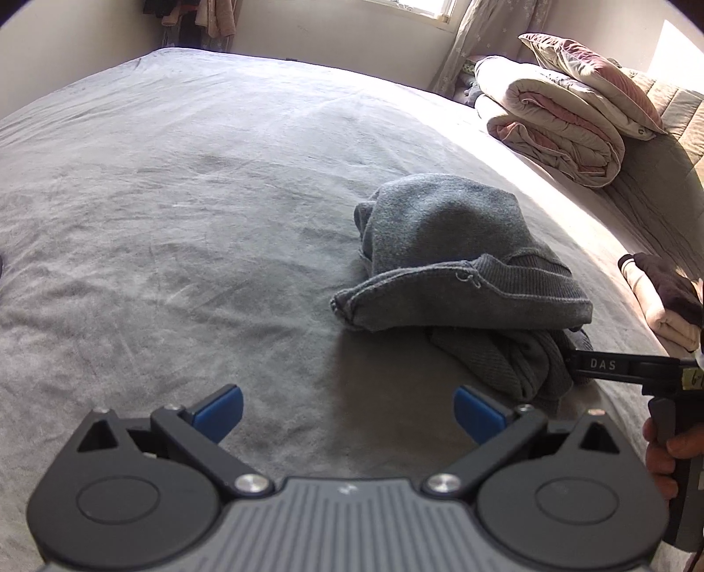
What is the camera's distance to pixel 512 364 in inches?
8.46

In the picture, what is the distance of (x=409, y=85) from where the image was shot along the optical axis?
75.31 inches

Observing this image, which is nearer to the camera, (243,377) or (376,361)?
(243,377)

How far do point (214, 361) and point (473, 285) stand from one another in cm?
16.5

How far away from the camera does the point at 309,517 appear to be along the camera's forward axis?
52 millimetres

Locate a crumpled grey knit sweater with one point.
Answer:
(444, 260)

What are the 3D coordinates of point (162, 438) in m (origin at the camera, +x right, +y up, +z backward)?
(-0.053, -0.037, -0.079)

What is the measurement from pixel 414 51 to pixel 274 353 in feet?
7.958

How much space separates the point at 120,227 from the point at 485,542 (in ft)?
1.045

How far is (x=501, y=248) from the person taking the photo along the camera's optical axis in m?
0.220

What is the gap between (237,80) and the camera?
677 millimetres

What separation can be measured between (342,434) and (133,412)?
4.64 inches

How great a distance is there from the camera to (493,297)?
201 millimetres

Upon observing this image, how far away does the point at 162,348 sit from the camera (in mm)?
177

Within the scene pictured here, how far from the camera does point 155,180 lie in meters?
0.294

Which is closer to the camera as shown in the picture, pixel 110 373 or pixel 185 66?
pixel 110 373

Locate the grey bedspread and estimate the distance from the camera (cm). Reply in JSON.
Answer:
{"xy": [176, 220], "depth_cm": 25.7}

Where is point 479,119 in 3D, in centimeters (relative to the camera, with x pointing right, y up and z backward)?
(50.1, 72.7, -102.1)

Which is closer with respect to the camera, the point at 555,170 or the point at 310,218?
the point at 310,218
